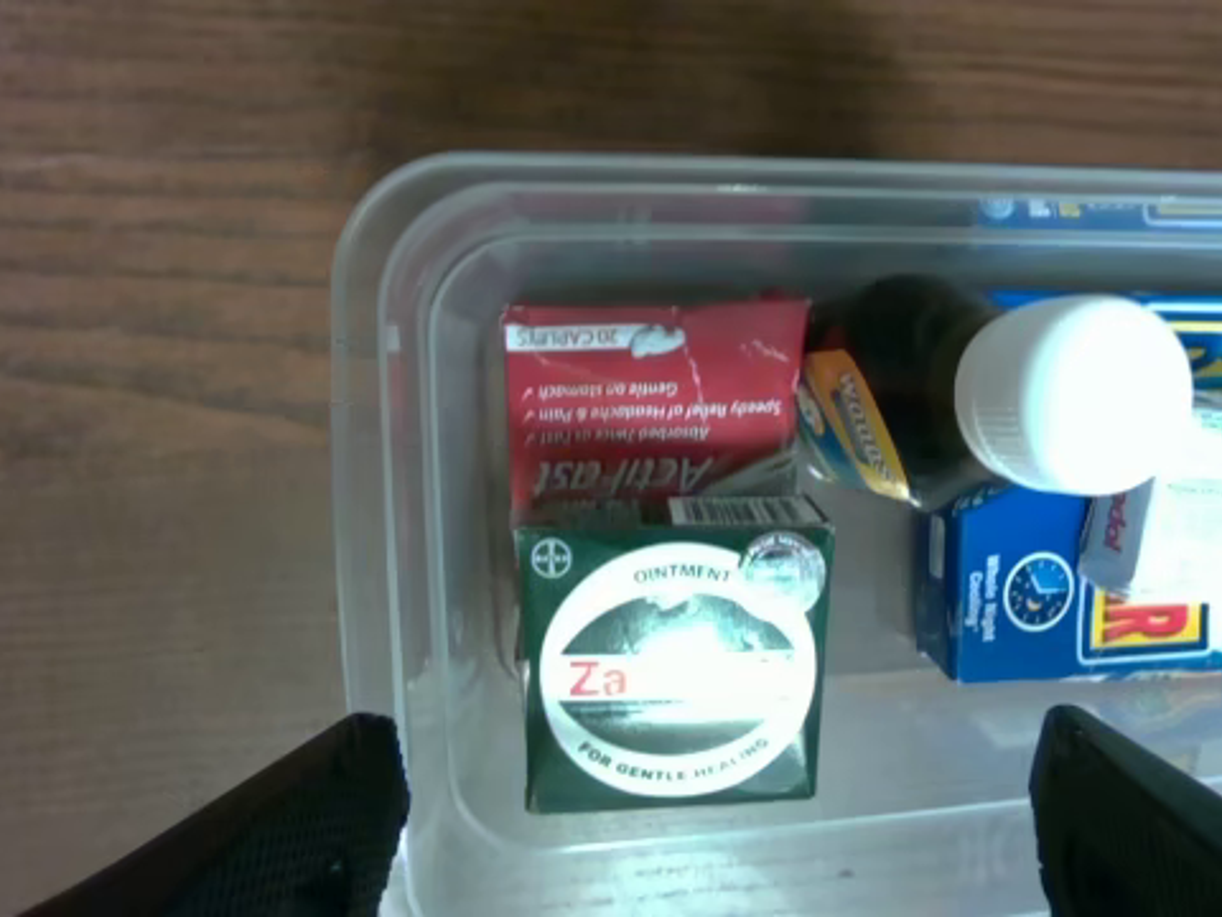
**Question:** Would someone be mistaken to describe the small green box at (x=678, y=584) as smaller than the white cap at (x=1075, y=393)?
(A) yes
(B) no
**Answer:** A

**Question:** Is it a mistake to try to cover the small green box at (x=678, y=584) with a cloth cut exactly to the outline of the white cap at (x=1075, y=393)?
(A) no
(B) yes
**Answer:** B

